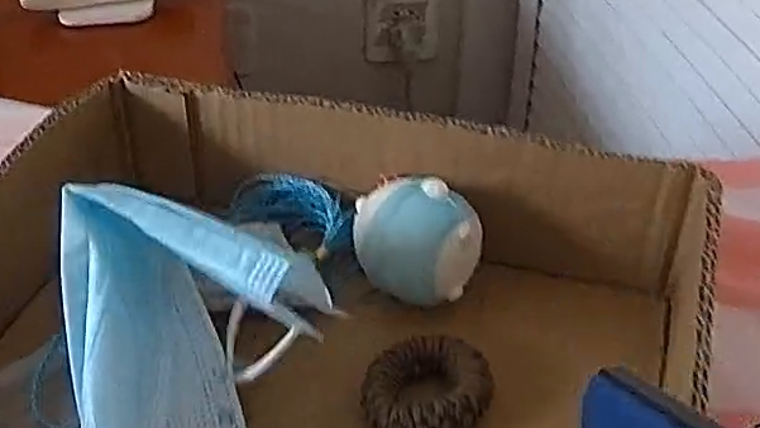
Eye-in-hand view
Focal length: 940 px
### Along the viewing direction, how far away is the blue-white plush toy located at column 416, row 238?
About 13.1 inches

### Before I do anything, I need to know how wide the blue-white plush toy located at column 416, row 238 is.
About 1.9 inches

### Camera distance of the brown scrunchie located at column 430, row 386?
About 12.4 inches

